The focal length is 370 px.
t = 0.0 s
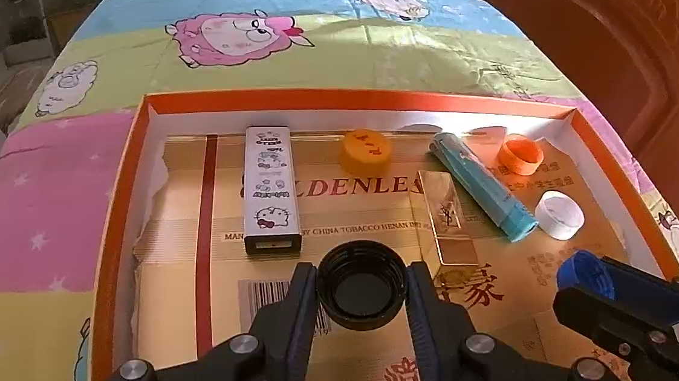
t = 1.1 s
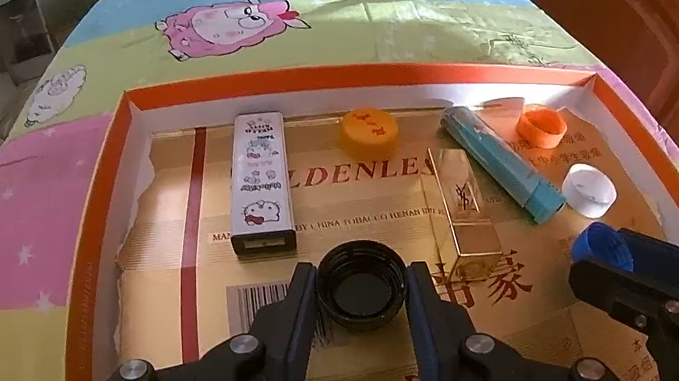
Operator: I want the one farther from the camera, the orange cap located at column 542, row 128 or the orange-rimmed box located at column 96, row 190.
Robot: orange cap
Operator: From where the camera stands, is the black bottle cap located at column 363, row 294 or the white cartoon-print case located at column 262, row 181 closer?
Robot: black bottle cap
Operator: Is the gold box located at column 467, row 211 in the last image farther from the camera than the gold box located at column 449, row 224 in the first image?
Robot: No.
